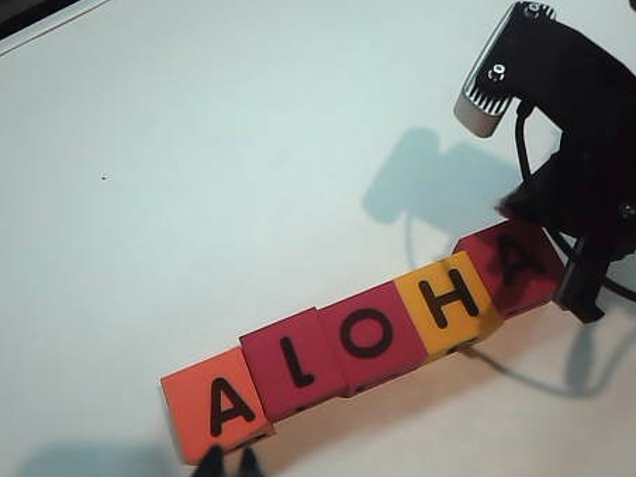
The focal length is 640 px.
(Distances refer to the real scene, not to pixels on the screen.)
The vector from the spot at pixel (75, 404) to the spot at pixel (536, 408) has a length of 29.8 cm.
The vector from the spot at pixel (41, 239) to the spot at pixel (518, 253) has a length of 33.1 cm.
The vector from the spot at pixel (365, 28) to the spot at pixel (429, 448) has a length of 32.4 cm.
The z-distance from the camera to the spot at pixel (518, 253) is 39.8 cm.
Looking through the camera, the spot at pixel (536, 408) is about 41.4 cm away.
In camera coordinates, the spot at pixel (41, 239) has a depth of 46.2 cm.
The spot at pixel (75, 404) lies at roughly 42.1 cm from the camera.
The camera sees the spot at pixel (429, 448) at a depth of 40.7 cm.
